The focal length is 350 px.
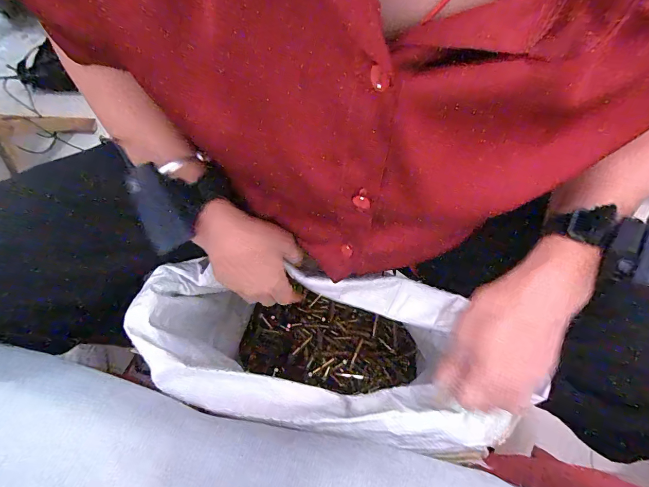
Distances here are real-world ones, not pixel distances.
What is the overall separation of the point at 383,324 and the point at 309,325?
13.4 centimetres

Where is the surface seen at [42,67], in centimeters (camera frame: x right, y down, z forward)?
(-75.0, -46.8, 94.0)

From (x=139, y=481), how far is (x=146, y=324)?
0.436 feet

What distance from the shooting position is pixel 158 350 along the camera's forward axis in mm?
340

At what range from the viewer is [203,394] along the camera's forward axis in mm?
337

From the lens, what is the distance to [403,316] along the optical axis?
400 millimetres

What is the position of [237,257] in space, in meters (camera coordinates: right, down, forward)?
(-0.085, 0.014, 0.344)

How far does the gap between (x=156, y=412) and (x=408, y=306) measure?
271 mm

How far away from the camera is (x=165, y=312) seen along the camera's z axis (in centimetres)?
37.7

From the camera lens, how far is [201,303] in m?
0.444

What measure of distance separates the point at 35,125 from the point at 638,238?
107.4cm

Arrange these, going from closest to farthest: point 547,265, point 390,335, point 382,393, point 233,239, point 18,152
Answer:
point 547,265, point 233,239, point 382,393, point 390,335, point 18,152

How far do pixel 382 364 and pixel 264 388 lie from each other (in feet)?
1.034

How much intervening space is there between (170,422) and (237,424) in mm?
58

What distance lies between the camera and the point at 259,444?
12.20 inches

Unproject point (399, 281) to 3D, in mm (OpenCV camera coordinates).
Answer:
(84, 43, 398)

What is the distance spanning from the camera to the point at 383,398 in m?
0.367

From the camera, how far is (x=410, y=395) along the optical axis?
0.372 metres

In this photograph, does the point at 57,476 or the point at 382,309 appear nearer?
the point at 57,476

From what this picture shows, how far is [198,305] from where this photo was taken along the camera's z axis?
1.434 ft

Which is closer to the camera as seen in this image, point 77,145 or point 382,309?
point 382,309

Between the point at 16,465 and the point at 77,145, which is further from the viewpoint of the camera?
the point at 77,145

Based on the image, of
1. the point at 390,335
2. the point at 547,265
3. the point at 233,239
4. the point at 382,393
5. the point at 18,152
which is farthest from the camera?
the point at 18,152
